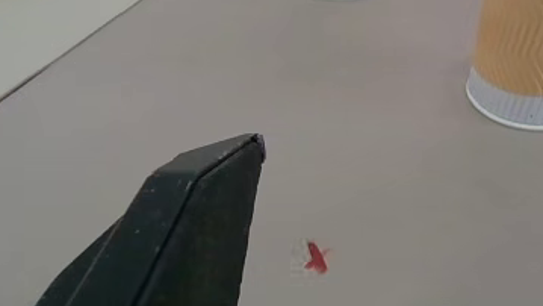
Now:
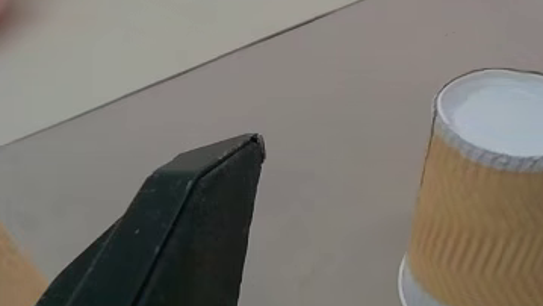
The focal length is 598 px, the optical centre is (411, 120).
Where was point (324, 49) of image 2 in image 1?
[43, 119]
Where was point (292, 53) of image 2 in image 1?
[1, 137]
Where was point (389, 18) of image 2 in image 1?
[119, 58]
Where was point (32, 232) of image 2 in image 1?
out of view
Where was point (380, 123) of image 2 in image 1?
[129, 194]
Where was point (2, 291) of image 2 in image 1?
out of view
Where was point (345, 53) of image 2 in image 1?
[71, 117]
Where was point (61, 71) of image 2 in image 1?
out of view
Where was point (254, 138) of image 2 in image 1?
on the gripper
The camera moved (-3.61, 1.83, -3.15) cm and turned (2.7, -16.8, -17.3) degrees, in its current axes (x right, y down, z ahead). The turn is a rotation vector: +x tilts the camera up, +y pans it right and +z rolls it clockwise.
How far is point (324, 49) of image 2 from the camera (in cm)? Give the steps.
In image 1: (43, 119)
Lens distortion: too large to triangulate
Estimated depth ≈ 39.7 cm
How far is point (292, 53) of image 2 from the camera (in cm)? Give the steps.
In image 1: (1, 137)
Lens distortion: too large to triangulate
Estimated depth ≈ 39.2 cm
